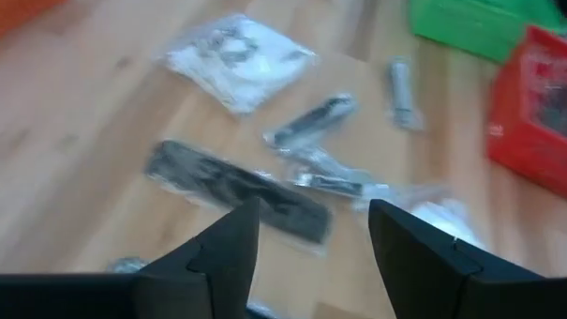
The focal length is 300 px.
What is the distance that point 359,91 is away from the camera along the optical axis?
27.8 centimetres

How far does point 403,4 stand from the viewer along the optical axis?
14.82 inches

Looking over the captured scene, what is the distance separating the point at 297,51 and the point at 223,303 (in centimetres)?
22.2

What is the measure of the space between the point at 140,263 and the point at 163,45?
178 mm

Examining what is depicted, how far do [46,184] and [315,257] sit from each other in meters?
0.169

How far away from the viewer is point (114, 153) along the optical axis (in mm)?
201

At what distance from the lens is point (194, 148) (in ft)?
0.701

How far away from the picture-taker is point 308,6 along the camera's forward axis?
33.1cm

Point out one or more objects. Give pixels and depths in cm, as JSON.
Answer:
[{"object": "dark flat packet", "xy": [238, 189], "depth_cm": 20.5}, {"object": "white square packet", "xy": [238, 50], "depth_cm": 24.7}]

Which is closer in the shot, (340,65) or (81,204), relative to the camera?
(81,204)

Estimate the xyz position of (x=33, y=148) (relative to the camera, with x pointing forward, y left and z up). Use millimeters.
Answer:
(192, 157, 7)

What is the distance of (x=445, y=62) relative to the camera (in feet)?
1.084

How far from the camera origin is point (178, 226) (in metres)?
0.186

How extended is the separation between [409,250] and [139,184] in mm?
171

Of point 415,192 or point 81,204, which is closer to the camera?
point 81,204

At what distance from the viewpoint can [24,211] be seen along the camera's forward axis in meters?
0.173

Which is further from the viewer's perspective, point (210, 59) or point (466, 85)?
point (466, 85)

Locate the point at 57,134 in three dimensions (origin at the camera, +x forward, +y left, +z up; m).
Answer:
(0.200, 0.147, 0.016)
